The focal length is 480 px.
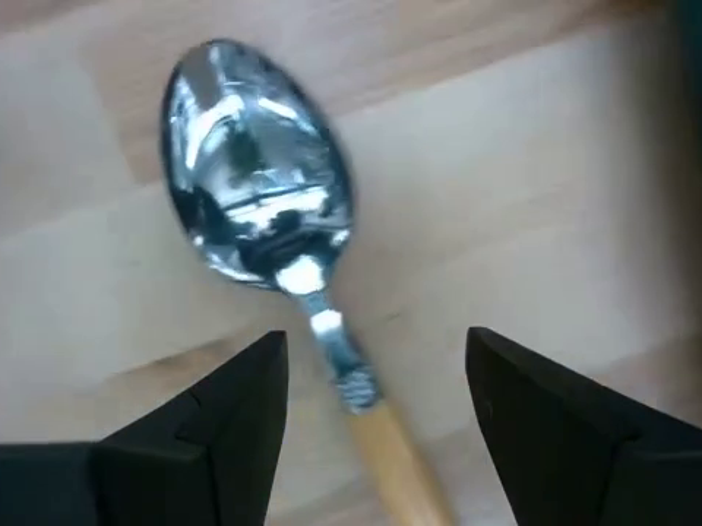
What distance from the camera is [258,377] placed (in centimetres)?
7.8

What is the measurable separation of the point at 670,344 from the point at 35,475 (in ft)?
0.50

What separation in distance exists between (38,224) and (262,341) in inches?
2.75

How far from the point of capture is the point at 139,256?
12.1cm

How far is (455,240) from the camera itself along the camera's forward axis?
127 mm

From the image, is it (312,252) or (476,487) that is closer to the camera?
(312,252)

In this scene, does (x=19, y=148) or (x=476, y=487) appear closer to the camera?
(x=19, y=148)

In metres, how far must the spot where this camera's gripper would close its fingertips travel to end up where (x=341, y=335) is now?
0.01

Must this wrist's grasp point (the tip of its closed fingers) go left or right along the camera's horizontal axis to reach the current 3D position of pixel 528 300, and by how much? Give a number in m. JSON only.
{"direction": "right", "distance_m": 0.042}

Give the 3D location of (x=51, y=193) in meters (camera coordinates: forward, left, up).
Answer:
(0.117, 0.076, 0.018)

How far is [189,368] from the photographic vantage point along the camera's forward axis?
4.99 inches

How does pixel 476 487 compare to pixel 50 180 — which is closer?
pixel 50 180

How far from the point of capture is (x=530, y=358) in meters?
0.09

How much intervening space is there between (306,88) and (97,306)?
0.257 ft

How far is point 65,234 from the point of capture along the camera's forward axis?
119 mm

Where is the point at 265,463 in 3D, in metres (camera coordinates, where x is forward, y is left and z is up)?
(0.082, 0.015, -0.035)

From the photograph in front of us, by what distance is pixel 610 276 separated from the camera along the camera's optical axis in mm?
132

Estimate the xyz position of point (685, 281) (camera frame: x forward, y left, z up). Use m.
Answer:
(0.133, -0.092, -0.005)

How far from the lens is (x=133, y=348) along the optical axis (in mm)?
125

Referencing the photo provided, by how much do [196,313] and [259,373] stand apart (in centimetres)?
5.1

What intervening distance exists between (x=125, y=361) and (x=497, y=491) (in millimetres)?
113

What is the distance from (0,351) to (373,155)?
0.11m

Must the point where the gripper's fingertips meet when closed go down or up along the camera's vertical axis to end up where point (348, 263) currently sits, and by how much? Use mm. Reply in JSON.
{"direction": "up", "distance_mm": 20}

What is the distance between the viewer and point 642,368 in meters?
0.14

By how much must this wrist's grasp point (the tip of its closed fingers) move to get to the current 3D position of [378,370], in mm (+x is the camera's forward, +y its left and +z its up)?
(21, -1, -9)
